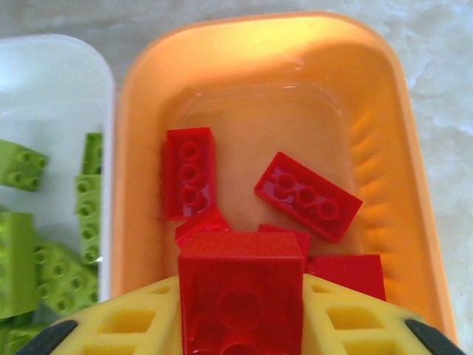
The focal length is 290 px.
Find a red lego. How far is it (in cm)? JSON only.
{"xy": [318, 203], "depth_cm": 18.9}
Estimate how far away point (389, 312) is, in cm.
6.7
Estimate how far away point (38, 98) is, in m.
0.233
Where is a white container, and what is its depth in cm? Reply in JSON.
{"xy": [58, 88], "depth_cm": 22.5}
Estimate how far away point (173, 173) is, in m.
0.203
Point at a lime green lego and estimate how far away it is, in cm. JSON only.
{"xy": [22, 164], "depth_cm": 21.2}
